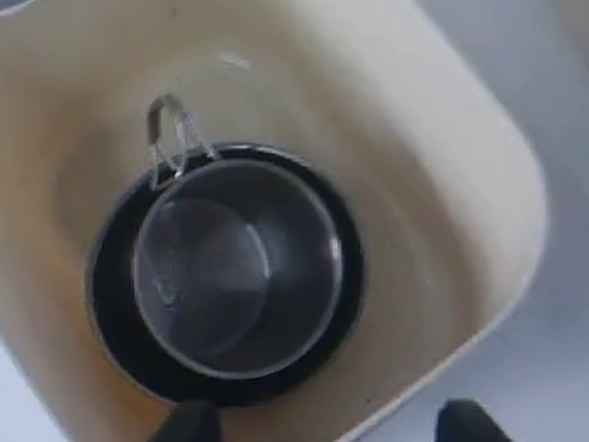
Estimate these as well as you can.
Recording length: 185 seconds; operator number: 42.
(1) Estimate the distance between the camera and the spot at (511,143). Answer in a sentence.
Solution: The range from the camera to the spot at (511,143) is 0.290 m.
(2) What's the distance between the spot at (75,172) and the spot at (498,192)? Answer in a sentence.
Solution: The spot at (498,192) lies at a distance from the spot at (75,172) of about 0.239 m.
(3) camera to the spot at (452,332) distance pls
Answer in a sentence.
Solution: Relative to the camera, the spot at (452,332) sits at a depth of 0.407 m.
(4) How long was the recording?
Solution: 185 seconds
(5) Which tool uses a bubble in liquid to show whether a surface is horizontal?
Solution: A spirit level
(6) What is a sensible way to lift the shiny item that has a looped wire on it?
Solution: Grip it firmly by its rim or wire handle and lift it straight up.
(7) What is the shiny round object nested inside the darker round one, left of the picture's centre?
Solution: A metal cup
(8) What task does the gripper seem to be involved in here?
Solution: Handling dishes in a tub
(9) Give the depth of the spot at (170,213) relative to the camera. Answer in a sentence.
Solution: From the viewpoint of this photo, the spot at (170,213) is 0.417 m away.
